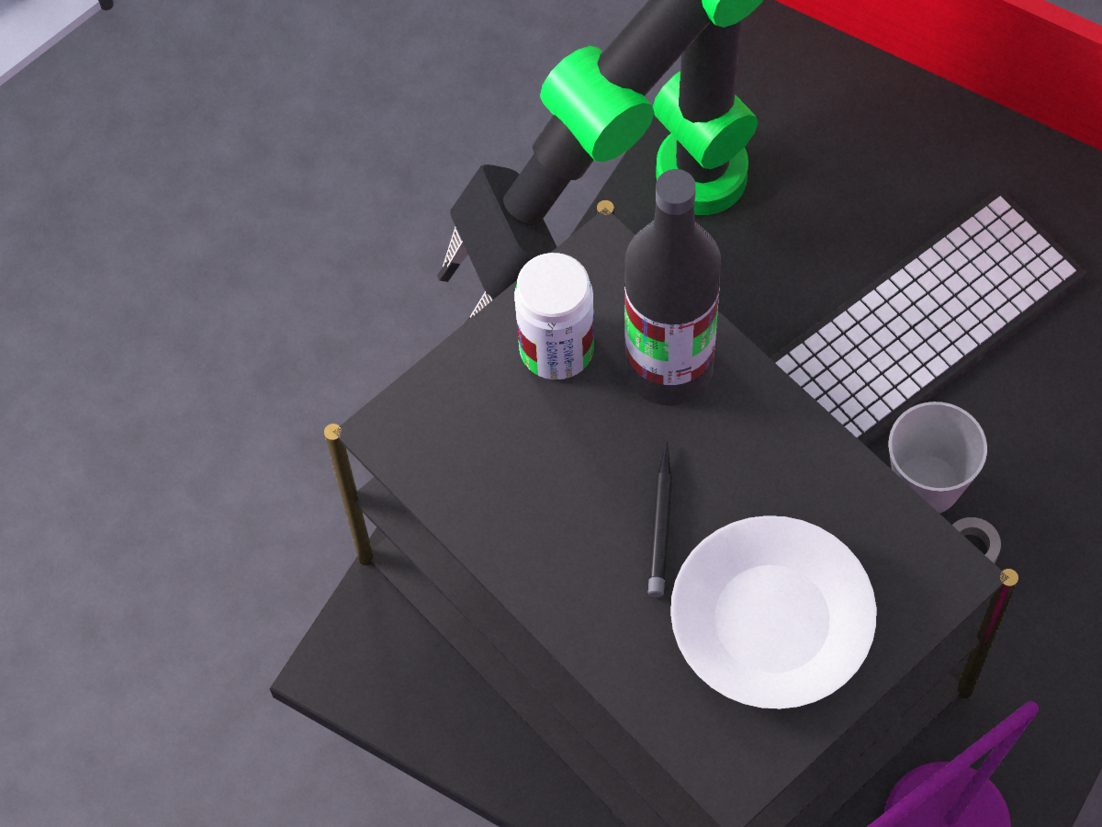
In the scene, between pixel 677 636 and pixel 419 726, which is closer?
pixel 677 636

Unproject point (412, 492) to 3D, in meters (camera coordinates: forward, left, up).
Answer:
(2.018, 0.116, -0.066)

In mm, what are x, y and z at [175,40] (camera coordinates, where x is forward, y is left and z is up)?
(3354, 525, 521)

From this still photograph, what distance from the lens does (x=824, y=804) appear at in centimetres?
218.2

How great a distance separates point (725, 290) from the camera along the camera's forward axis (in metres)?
2.419

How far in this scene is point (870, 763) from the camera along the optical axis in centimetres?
219.7

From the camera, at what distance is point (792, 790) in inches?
80.44

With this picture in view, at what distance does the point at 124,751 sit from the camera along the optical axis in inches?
114.69

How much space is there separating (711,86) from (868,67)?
317mm

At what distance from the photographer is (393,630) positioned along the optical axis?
7.458 ft

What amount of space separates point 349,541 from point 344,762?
0.944 feet

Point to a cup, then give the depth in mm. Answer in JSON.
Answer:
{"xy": [937, 451], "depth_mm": 2322}

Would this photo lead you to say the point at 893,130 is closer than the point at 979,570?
No

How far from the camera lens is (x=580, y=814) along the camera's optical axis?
2.192 m

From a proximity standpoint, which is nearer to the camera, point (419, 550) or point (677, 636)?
point (677, 636)

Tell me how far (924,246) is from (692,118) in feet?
0.922

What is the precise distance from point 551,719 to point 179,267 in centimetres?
119.3

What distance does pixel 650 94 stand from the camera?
3.294 m

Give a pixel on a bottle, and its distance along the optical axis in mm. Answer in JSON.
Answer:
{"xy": [671, 298], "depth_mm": 1874}
